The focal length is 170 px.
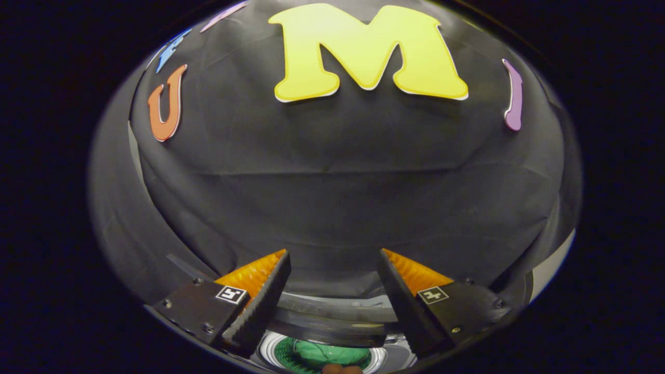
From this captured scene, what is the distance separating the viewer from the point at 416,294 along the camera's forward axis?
7.1 centimetres

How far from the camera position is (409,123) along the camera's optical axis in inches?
10.77

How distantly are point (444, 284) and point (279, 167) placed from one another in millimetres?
365

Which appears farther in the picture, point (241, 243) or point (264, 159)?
point (241, 243)

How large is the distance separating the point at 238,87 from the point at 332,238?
1.643 ft

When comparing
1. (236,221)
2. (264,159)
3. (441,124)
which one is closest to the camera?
(441,124)

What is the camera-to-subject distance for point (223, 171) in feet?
1.225

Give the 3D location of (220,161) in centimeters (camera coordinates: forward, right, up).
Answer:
(35.8, -30.9, 8.4)

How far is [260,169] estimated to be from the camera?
1.184 ft

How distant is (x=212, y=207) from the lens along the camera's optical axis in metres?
0.452

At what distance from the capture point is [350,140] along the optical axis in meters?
0.305

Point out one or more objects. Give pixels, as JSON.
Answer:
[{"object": "washing machine", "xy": [327, 324]}]

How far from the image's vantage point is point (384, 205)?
38.3 centimetres

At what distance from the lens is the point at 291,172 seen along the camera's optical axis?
0.358m

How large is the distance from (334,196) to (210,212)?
18.23 inches

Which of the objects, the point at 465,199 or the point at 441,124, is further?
the point at 465,199

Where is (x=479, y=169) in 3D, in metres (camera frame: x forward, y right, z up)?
(0.306, 0.364, 0.059)

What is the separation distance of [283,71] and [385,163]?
296mm
